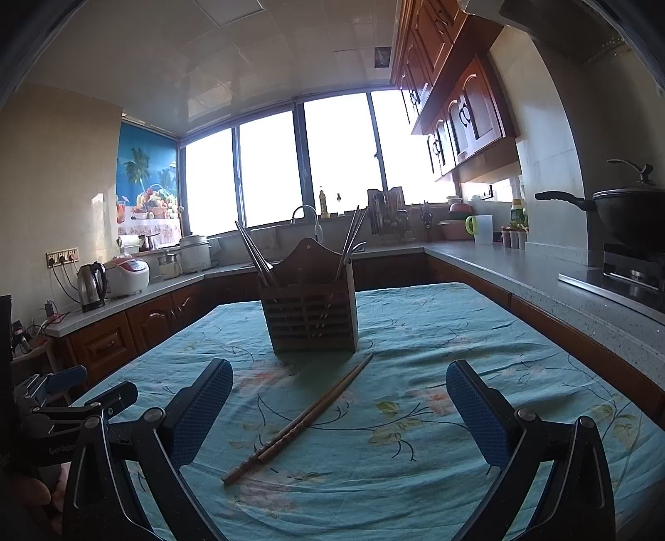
Question: Along the viewing direction, how far away is the surface at <403, 443> (m)? Number only.
Answer: 0.18

Question: Could you estimate how far the surface at <388, 165> is from the camera (m)? Number only.
Answer: 1.74

Question: Depth reading at the surface at <346, 167> (m)? Number only.
Answer: 1.77

Question: How far are the surface at <190, 100> and the surface at <386, 106> from each other (m)? Number only.
Answer: 1.51

Question: Checking: how far is the surface at <348, 204> from the surface at <180, 328> (m)? Number only.
Answer: 1.40

